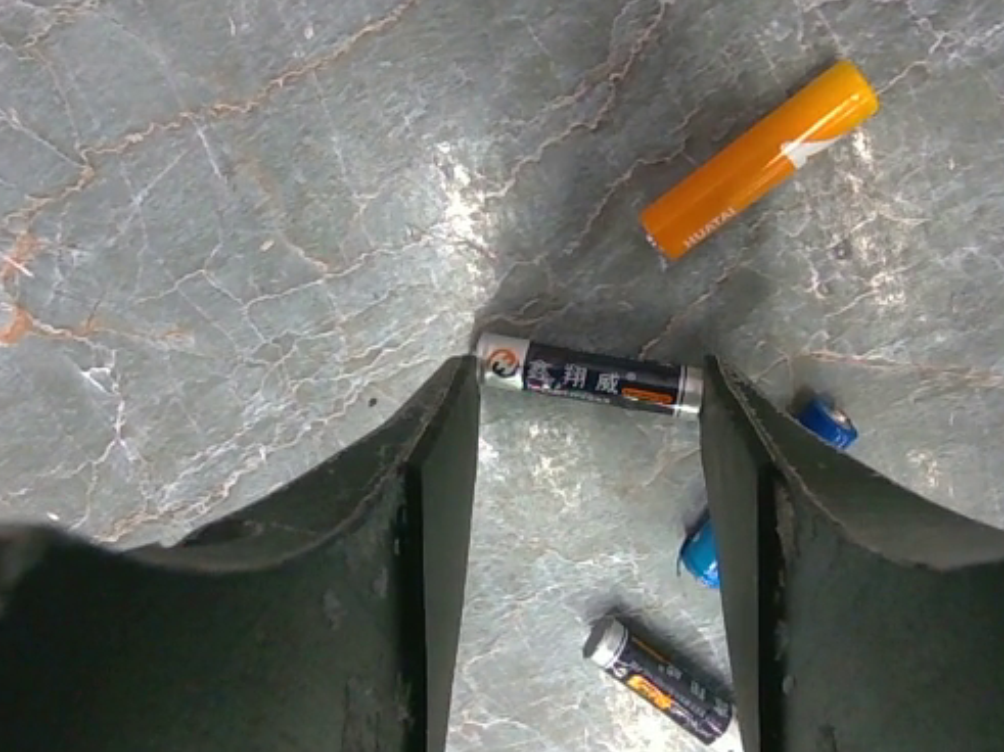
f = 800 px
Longest visible extent of the orange battery at [839, 99], in cm? Number only.
4.3
In this image, which is closer: the dark grey battery at [612, 648] or the orange battery at [839, 99]?
orange battery
Could you work out the distance between the blue battery at [820, 415] and the dark grey battery at [612, 648], in cm? Number only.
6.6
Tell me how wide the orange battery at [839, 99] is. Use cm. Number only.
1.0
What depth does the camera see the blue battery at [820, 415] at, in cm? Number only.
14.6
